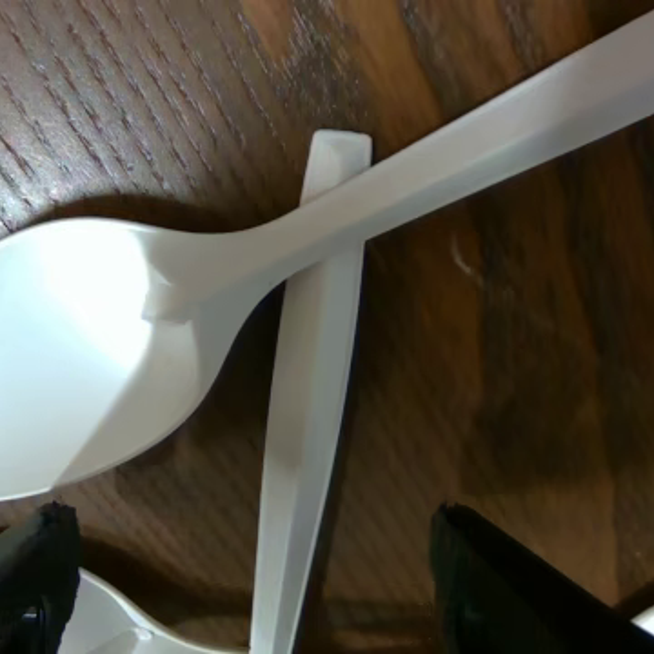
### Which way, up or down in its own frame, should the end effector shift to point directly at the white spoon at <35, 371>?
up

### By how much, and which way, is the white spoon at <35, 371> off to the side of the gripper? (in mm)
left 30 mm

